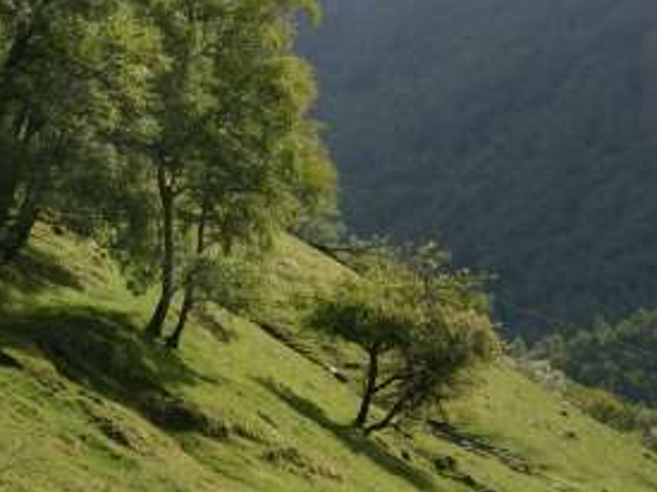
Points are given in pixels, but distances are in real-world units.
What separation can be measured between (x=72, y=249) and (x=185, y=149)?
41.9ft

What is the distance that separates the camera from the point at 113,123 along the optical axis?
174 ft

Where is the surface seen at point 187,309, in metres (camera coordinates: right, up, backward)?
(-6.29, -2.82, -63.96)

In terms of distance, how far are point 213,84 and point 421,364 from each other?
755 inches

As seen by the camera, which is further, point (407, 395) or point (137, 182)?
point (407, 395)

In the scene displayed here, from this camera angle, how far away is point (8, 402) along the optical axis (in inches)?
1805

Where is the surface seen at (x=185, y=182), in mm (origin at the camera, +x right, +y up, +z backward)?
(-6466, 2860, -64828)

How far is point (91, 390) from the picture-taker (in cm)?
5175

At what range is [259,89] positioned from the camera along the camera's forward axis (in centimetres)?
6469

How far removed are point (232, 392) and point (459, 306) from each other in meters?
17.0

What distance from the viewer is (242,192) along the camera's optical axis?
64.8 meters

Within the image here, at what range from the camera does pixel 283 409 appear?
6591 cm

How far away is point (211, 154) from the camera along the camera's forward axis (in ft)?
207

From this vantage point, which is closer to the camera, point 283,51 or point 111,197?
point 111,197

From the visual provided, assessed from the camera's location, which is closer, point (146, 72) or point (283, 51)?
point (146, 72)

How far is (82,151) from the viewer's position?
51.7 m

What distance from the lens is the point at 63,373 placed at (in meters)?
51.5

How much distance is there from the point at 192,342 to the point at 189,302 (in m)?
4.13

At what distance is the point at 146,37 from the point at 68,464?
17.7m

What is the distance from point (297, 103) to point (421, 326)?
13.4m

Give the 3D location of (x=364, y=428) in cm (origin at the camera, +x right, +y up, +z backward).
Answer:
(180, -916, -7202)
